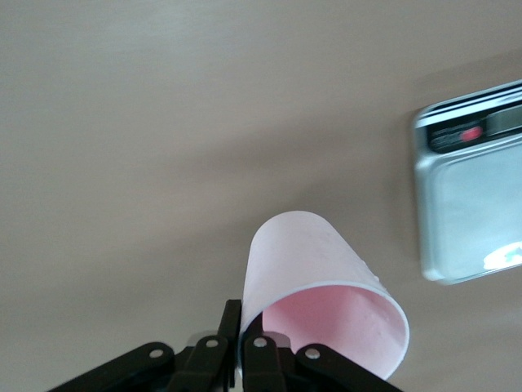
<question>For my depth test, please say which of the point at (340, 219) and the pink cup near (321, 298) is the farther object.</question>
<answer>the point at (340, 219)</answer>
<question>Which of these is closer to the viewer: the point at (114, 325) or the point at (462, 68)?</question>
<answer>the point at (462, 68)</answer>
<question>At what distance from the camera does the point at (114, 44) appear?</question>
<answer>~26.6 cm</answer>
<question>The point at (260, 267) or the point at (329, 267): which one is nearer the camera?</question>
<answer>the point at (329, 267)</answer>
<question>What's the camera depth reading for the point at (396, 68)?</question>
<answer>~29.6 cm</answer>
